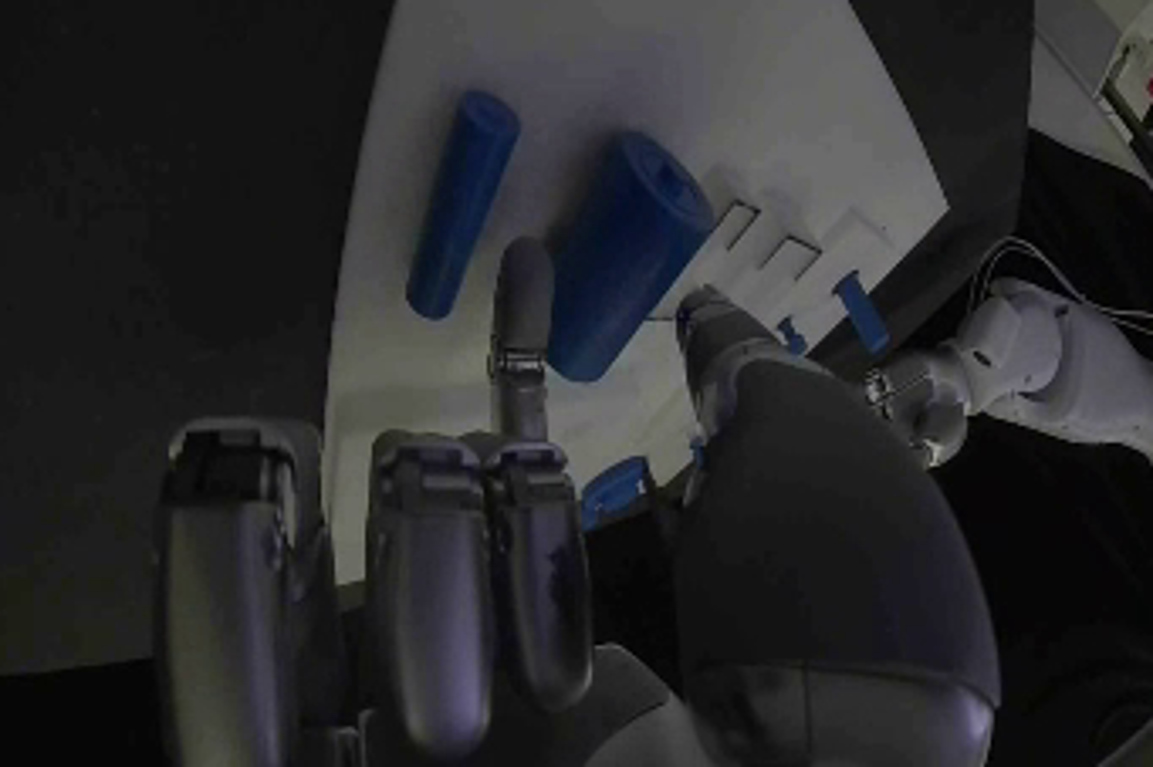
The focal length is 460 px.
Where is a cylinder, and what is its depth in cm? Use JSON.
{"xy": [644, 217], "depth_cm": 10.6}
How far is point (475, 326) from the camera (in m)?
0.14
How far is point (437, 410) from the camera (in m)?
0.17
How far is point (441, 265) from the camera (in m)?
0.11
